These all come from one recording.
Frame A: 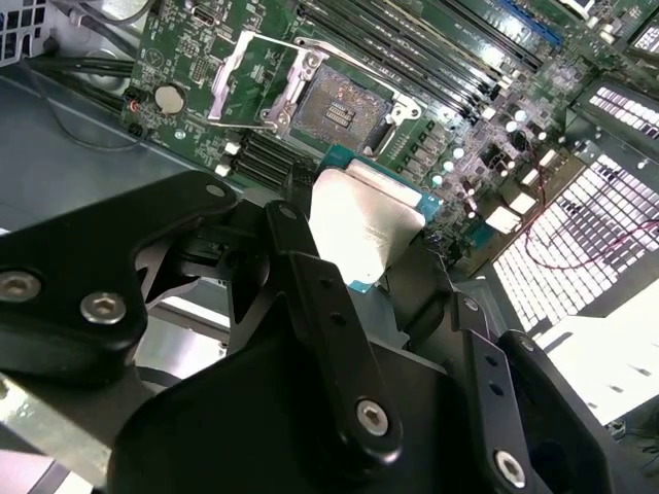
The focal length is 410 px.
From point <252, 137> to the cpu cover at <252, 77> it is 4.4 cm.
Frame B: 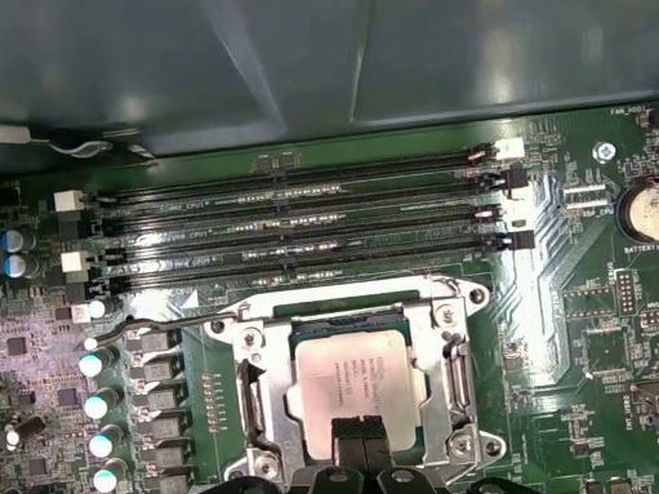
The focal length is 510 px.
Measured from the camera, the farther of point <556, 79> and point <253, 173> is point <253, 173>.
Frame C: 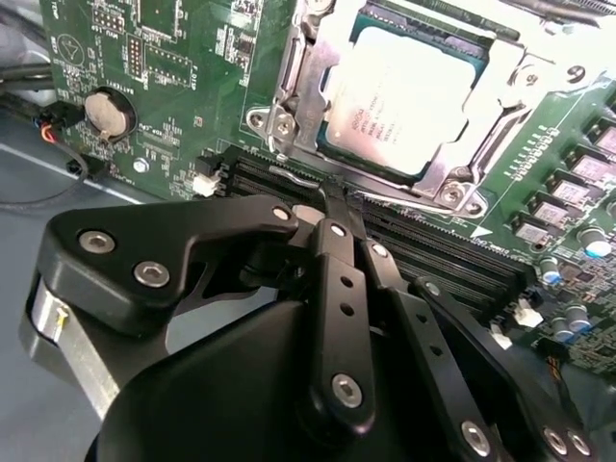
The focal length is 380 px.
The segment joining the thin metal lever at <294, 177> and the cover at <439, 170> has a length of 5.8 cm.
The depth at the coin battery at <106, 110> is 16.4 cm.
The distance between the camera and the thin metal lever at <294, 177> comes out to 16.0 cm.
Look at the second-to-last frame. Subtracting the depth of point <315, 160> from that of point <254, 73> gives -6.7 cm.
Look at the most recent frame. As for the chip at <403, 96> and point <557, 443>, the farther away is the chip at <403, 96>.
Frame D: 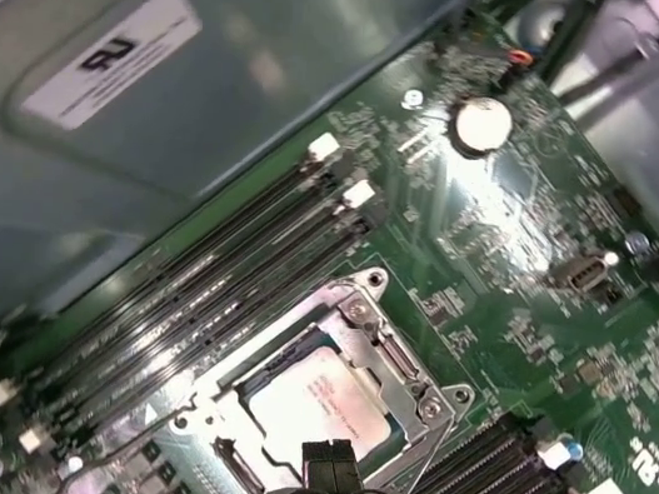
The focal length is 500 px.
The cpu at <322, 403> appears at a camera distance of 18.2 cm.
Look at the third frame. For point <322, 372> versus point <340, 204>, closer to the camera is point <322, 372>.
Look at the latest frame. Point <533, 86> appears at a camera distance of 19.4 cm.
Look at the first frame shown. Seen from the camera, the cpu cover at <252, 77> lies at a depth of 28.7 cm.
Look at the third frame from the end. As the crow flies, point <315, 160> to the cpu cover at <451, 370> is 8.8 cm.
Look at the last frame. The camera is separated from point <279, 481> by 18.2 cm.
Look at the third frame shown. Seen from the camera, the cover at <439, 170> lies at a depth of 13.9 cm.
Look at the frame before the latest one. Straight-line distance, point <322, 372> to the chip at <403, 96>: 9.7 cm.
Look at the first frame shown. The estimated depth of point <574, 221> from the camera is 27.4 cm.
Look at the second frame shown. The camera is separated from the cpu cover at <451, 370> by 18.0 cm.
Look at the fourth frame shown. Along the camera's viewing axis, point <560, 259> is 19.3 cm out.
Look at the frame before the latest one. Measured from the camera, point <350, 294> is 8.8 cm away.
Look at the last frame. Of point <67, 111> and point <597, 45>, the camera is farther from point <597, 45>.
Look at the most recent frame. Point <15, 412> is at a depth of 17.1 cm.
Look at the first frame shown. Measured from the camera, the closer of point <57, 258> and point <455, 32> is point <57, 258>.
